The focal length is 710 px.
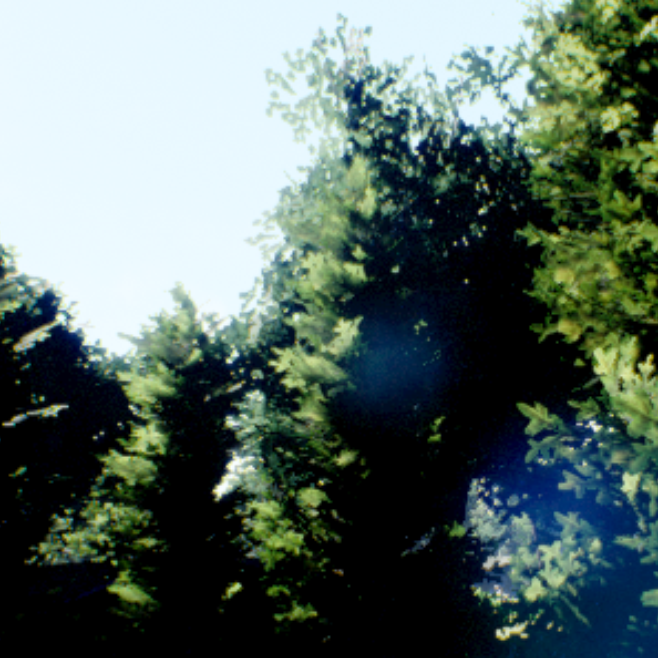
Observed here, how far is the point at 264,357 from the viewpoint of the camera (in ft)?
109

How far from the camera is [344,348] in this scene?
20.8m

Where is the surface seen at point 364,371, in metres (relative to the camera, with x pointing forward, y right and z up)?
(20.27, 1.12, -1.28)

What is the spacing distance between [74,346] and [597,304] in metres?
32.4

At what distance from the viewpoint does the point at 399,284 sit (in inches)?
894

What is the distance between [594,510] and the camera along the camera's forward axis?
16.2 m

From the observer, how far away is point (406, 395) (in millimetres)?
20907

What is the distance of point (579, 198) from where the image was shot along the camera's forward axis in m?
19.4

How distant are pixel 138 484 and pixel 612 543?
488 inches

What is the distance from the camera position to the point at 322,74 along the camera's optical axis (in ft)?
101

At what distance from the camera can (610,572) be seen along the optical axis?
1388 cm

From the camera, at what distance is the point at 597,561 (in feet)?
47.0

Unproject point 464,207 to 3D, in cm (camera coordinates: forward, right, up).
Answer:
(3428, 666, 566)

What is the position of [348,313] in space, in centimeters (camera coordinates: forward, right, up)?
(2137, 74, 35)

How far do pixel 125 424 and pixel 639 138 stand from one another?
3768 centimetres

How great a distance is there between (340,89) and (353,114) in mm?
1131
